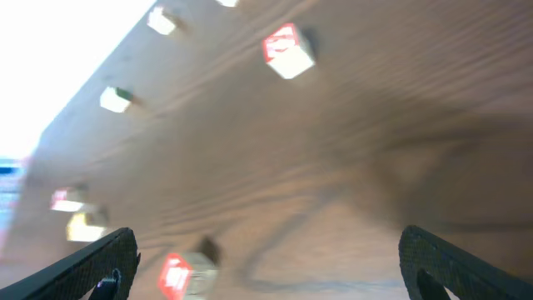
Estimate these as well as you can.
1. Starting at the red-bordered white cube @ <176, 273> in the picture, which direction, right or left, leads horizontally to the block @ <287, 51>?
Right
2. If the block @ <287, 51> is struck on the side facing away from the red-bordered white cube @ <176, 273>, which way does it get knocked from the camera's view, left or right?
Left
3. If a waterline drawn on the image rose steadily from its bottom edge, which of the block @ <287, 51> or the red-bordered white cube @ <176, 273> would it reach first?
The red-bordered white cube
